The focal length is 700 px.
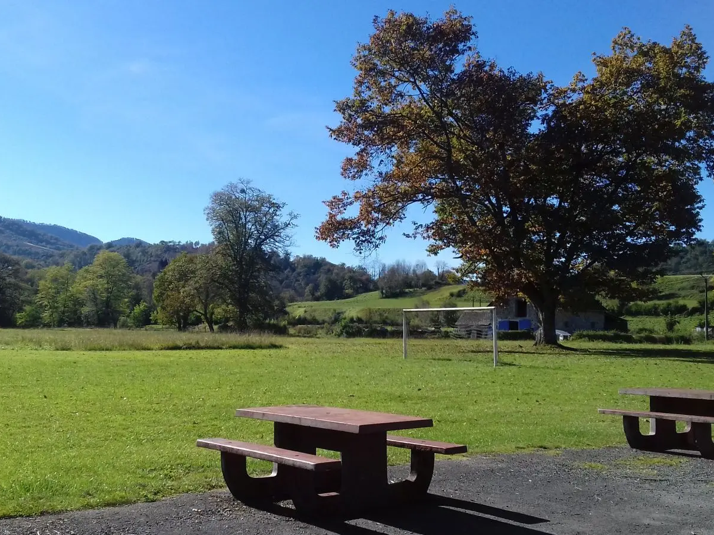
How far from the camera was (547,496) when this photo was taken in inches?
243

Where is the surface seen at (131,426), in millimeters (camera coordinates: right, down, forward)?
(-3191, 2255, 9817)

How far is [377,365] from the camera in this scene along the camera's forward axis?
22.5m

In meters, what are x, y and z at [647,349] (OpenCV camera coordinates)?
(14.88, 4.23, 36.52)

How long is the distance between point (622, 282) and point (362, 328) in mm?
27935

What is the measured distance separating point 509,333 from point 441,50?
32.2 m

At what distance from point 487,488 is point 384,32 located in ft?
94.8

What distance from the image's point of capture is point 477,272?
3689 centimetres

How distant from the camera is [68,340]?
3528 cm

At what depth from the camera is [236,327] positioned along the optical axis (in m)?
66.1

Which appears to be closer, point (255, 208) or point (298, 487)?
point (298, 487)

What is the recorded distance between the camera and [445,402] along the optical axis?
1306cm

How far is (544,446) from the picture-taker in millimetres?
8733

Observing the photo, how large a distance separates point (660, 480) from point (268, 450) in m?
4.00

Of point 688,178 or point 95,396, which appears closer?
point 95,396

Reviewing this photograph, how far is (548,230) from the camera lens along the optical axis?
112 ft

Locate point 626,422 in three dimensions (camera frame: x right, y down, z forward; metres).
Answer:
(3.34, 1.92, 8.81)

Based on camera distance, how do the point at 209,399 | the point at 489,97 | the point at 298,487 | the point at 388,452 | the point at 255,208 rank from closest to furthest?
the point at 298,487
the point at 388,452
the point at 209,399
the point at 489,97
the point at 255,208

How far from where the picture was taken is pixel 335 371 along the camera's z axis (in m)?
19.9

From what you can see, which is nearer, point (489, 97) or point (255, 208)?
point (489, 97)

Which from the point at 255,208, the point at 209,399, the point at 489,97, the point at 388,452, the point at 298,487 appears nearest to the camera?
the point at 298,487

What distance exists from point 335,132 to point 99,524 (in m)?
30.0

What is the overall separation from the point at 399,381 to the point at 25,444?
10.1 metres
